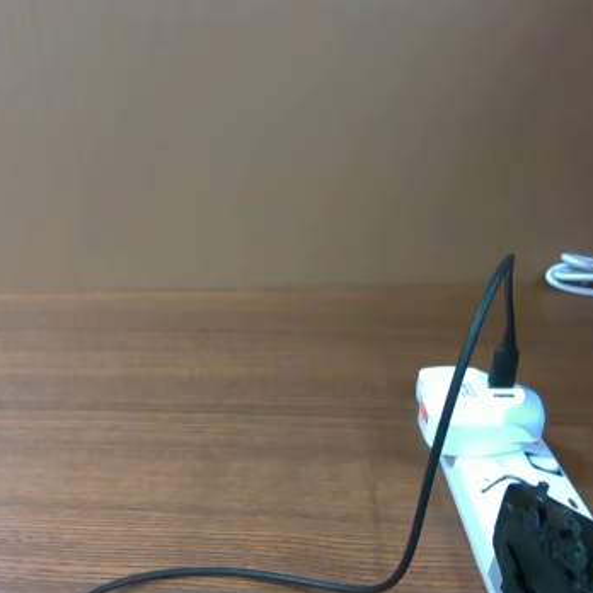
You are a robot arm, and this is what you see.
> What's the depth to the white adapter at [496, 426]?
Roughly 0.324m from the viewpoint.
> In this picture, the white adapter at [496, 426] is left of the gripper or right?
Right.
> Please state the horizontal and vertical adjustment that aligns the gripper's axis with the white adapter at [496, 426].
It's 0.155m right and 0.128m down.
